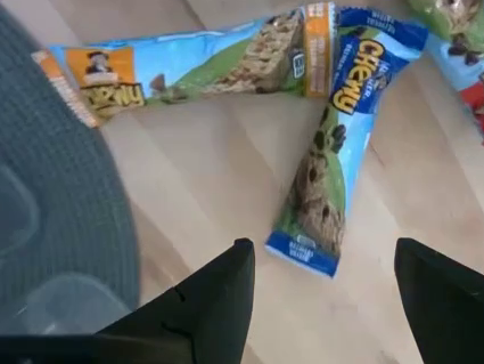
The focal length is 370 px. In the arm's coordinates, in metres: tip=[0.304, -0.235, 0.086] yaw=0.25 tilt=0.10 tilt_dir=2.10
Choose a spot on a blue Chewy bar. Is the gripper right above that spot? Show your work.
Blue Chewy bar: at (328, 140)
Spot straight below the gripper: (324, 192)
Gap right in the picture ≈ 0.001 m
Gap up in the picture ≈ 0.024 m
Picture right, in the arm's axes = (cos(yaw), sin(yaw)) = (cos(0.25), sin(0.25)) = (0.969, 0.247)
Picture up, in the arm's axes = (-sin(yaw), cos(yaw)) = (-0.247, 0.969)
Move = gap right × picture right + gap up × picture up = 0.001 × (0.969, 0.247) + 0.024 × (-0.247, 0.969) = (-0.005, 0.024) m
New position = tip + move = (0.304, -0.235) + (-0.005, 0.024) = (0.299, -0.211) m
Length of the move = √((-0.005)² + 0.024²) = 0.025 m
Lined up (within 0.02 m)? 0.025 ≥ 0.02, so no
